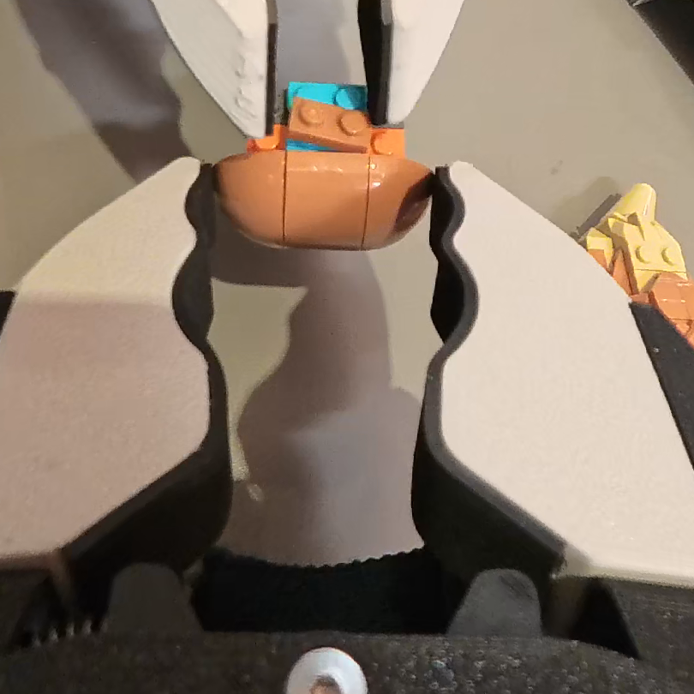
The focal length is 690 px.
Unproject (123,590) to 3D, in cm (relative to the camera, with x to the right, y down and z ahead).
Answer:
(-1.9, 2.0, 6.4)

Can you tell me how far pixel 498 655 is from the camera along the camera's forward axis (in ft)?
0.193

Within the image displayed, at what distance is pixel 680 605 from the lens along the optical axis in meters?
0.067

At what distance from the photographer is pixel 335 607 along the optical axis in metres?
0.172

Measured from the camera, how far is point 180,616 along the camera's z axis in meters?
0.063

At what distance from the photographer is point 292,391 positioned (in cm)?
18.3

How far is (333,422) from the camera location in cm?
18.4

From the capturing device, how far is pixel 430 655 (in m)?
0.058

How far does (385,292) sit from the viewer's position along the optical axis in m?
0.196

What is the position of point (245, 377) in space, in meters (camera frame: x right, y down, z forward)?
(-0.027, 0.005, 0.181)

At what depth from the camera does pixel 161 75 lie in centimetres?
19.8
